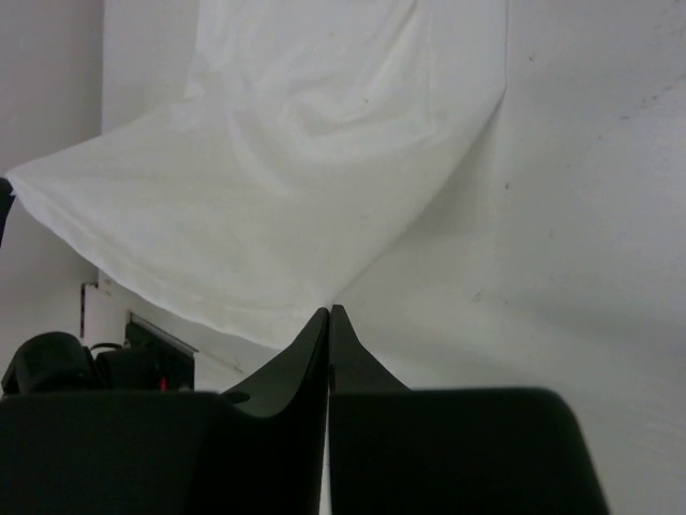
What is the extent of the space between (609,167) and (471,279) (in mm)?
84

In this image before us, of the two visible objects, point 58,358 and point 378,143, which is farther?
point 58,358

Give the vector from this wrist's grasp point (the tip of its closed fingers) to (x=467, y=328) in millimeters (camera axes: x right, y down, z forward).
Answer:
(73, 18, 83)

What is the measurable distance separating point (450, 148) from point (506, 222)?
0.053 metres

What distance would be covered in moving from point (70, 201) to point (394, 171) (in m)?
0.229

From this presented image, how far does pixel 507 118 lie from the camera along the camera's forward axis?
21.3cm

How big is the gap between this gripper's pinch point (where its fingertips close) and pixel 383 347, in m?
0.133

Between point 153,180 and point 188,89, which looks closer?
point 153,180

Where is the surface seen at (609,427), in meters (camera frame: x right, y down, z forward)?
(0.118, 0.074, 0.186)

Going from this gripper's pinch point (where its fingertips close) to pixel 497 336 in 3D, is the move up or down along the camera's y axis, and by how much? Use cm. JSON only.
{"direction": "down", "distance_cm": 2.0}

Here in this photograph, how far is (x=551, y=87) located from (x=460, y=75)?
51 mm

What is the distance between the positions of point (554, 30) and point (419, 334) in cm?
17.1

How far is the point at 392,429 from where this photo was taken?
32 mm

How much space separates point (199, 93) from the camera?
1.365 feet

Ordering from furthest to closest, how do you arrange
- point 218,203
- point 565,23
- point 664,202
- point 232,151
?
point 232,151 → point 218,203 → point 565,23 → point 664,202

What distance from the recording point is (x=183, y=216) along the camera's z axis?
1.004ft

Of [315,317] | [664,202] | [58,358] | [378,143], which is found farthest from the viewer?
[58,358]

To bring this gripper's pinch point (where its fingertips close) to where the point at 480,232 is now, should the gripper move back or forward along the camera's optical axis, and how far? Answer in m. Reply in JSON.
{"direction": "forward", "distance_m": 0.076}

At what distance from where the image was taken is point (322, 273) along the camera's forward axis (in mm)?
271

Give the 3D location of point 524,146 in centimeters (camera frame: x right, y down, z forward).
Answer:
(8.9, -5.7, 20.8)

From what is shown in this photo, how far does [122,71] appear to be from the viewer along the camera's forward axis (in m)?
0.567

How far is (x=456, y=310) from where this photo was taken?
0.776 feet

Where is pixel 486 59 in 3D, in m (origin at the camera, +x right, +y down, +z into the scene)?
(0.074, -0.106, 0.220)

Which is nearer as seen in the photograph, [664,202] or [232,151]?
[664,202]

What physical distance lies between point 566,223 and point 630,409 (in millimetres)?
85

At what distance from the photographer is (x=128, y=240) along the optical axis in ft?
0.914

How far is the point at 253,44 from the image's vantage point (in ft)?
1.178
